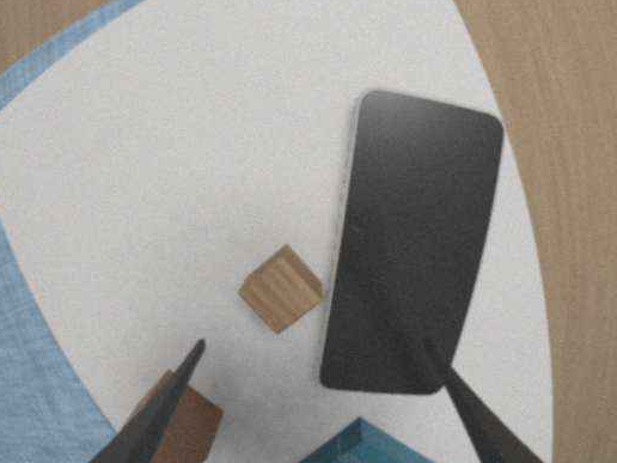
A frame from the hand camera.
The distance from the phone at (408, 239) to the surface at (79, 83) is 186 mm.
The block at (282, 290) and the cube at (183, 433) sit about 93 mm from each other.
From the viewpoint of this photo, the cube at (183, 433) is 154 mm away.
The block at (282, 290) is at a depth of 146 mm.
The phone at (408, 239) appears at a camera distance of 158 mm.
